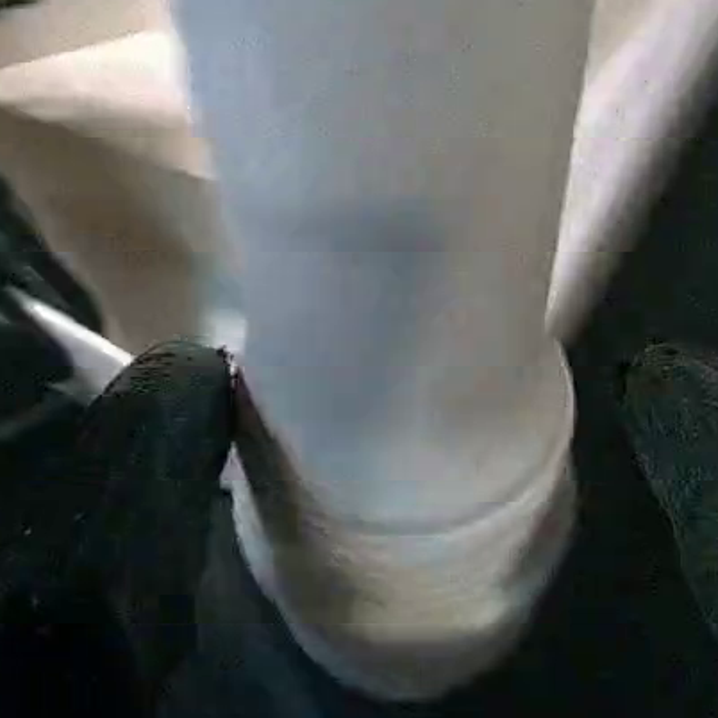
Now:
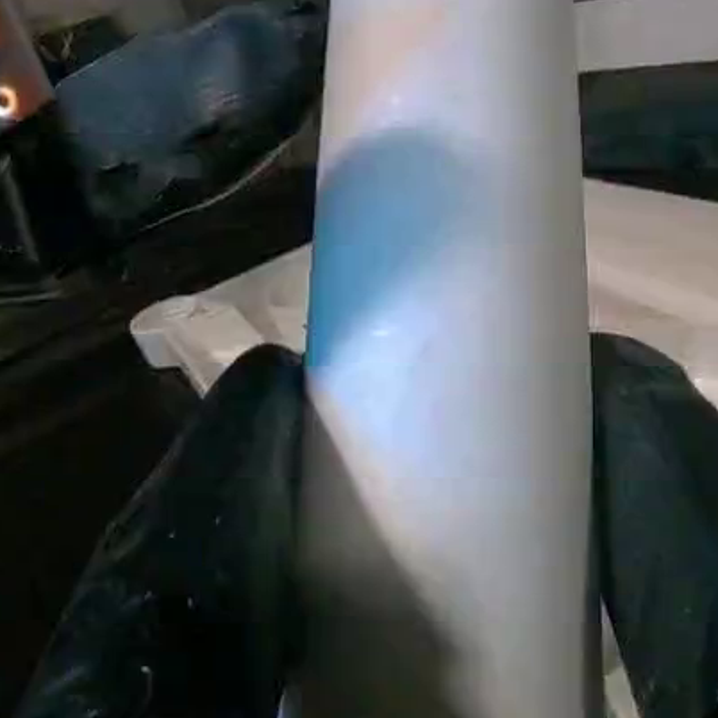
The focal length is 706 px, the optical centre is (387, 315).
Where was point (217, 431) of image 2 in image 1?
on the gripper
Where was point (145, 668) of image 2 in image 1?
on the gripper
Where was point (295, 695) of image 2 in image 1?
moved
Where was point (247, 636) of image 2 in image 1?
on the gripper
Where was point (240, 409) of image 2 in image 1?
on the gripper
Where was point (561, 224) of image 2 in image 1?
moved
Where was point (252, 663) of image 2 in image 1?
on the gripper
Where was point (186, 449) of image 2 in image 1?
on the gripper
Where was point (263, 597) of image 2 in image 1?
on the gripper
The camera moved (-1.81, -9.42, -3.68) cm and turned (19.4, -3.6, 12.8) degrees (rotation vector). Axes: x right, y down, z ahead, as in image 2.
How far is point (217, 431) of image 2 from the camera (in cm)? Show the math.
Match in image 1: it moves with the camera, so can't triangulate
Estimated depth ≈ 7.9 cm
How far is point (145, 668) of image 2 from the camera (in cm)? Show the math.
Match in image 1: it moves with the camera, so can't triangulate
Estimated depth ≈ 5.6 cm
